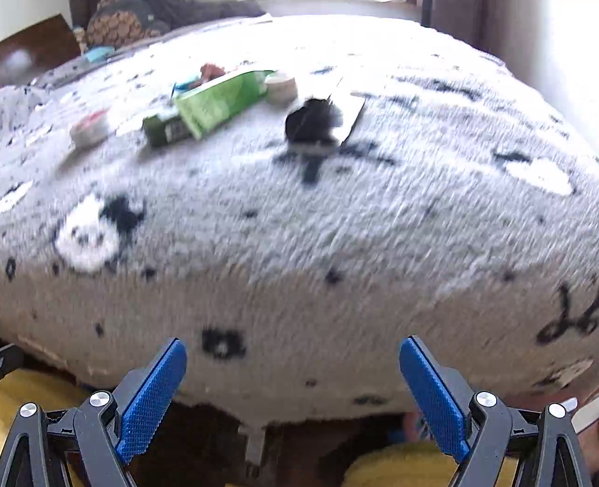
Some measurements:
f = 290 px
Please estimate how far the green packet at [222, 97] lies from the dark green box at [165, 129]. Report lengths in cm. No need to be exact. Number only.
7
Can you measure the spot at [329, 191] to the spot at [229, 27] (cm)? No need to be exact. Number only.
107
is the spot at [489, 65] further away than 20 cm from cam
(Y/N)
Y.
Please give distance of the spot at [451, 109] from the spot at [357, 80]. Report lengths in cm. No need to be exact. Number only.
12
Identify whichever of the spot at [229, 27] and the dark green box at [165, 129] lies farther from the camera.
spot at [229, 27]
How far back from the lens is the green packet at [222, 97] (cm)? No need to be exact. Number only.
26
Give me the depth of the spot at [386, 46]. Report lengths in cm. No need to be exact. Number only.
48
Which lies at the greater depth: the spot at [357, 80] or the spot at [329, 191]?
spot at [357, 80]
